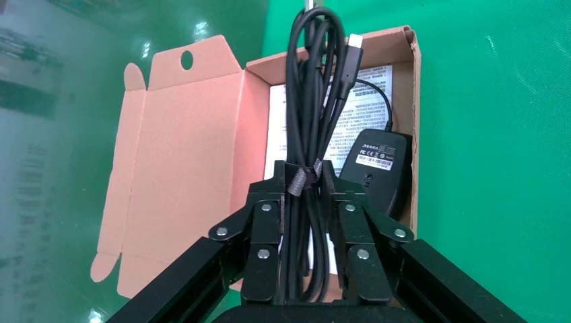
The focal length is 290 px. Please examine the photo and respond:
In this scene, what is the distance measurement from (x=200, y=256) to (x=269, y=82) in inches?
10.67

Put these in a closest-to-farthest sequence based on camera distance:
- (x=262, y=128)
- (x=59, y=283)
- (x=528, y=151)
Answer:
(x=528, y=151) → (x=262, y=128) → (x=59, y=283)

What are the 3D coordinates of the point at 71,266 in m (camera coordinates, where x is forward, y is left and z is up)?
(0.504, 0.372, -0.177)

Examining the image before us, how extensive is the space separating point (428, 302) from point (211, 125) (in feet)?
0.923

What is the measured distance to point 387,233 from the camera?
0.347 feet

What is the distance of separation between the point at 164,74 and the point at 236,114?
14.8cm

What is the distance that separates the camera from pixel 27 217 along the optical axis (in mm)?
593

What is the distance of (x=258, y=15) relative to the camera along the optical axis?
370mm

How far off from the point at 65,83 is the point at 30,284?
0.408m

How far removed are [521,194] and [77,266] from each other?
0.620 metres

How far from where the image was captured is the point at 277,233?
4.10 inches

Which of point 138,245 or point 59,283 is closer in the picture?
point 138,245

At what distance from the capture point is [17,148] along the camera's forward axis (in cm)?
63.8

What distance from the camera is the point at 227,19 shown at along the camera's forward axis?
399mm

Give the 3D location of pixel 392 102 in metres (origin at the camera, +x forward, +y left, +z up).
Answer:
(0.268, -0.098, 0.057)

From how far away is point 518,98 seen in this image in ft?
0.719

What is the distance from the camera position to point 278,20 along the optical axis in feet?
1.151

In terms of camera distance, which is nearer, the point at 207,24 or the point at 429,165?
the point at 429,165

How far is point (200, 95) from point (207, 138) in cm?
5.5

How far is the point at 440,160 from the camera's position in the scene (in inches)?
9.57

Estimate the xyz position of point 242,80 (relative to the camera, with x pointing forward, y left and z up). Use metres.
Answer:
(0.310, 0.047, 0.090)

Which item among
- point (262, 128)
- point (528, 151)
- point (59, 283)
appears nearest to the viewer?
point (528, 151)

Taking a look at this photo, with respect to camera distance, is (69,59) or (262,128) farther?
(69,59)
